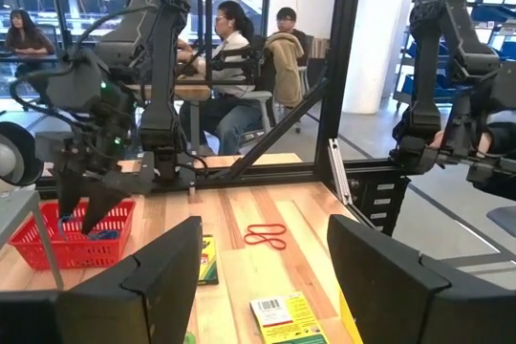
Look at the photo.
1. How much higher or lower than the tool line is the red basket at (80, 252), as seen by the wrist camera?
down: 196 mm
2. how much further does the gripper need to advance to be level with the red basket at (80, 252)
274 mm
3. How far to the side of the end effector does the red basket at (80, 252) lie?
left: 237 mm
